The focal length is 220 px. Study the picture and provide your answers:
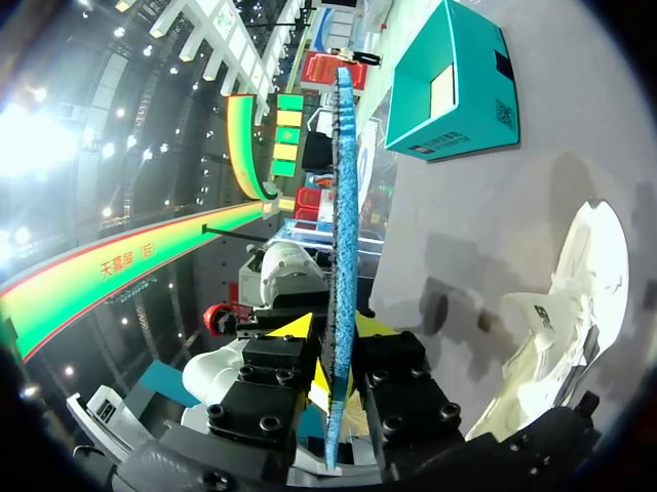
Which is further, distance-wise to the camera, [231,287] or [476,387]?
[231,287]

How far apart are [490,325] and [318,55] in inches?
331.06

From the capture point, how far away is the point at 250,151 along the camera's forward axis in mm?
6492

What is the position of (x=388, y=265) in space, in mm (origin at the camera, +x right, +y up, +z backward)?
(213, -116, -814)

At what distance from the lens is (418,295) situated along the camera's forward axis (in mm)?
543

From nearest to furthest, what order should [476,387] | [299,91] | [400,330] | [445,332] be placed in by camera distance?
[476,387] < [445,332] < [400,330] < [299,91]

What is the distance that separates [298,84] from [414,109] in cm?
783.1

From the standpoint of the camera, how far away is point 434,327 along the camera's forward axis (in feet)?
1.405

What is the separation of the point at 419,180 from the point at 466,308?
43.1 cm

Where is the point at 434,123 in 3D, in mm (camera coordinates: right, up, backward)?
(169, 187, -299)

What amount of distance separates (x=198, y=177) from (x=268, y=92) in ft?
13.247

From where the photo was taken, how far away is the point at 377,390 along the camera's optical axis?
60 millimetres

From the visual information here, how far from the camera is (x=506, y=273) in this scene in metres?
0.257

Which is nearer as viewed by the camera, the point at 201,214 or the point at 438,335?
the point at 438,335

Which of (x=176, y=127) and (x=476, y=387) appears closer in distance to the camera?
(x=476, y=387)

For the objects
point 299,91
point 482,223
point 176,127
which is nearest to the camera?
point 482,223

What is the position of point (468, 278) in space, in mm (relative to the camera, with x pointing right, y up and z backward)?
(259, -81, -353)

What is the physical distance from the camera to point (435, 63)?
41.7 centimetres

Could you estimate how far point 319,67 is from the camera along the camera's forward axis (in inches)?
229.41

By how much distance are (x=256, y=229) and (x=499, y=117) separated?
8013 millimetres

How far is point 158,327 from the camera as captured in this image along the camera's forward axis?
14.591 ft

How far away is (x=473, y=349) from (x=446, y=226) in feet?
0.937

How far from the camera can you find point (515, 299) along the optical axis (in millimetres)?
226
